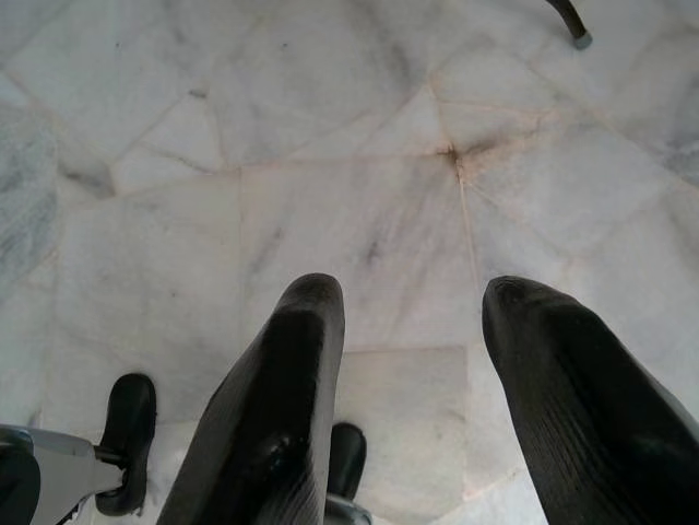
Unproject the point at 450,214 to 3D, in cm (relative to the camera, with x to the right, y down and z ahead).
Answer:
(16.5, -7.3, 71.7)

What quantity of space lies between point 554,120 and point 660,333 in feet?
1.236

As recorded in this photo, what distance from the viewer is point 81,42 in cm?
85.3

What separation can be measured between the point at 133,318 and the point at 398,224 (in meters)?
0.449

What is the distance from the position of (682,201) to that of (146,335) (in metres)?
0.885

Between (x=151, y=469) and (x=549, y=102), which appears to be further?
(x=549, y=102)

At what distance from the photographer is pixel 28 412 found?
2.234ft

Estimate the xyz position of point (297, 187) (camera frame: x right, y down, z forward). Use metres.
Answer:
(-0.085, -0.120, 0.737)

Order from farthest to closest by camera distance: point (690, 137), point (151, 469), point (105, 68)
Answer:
point (105, 68)
point (690, 137)
point (151, 469)

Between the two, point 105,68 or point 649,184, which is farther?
point 105,68

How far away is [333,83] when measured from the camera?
0.778 metres

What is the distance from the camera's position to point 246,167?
2.457ft

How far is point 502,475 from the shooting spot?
2.090 feet

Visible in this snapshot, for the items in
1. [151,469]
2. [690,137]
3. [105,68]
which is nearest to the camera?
[151,469]

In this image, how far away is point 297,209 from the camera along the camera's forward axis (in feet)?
2.394

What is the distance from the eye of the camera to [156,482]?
653 millimetres

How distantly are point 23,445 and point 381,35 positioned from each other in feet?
2.554

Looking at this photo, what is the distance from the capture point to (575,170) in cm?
72.6

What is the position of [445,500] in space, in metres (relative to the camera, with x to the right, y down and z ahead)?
(0.139, 0.345, 0.634)

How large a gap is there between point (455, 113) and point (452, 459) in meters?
0.553

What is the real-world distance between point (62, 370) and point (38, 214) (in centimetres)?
26.8

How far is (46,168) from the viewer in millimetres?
770

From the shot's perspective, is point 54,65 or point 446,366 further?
point 54,65
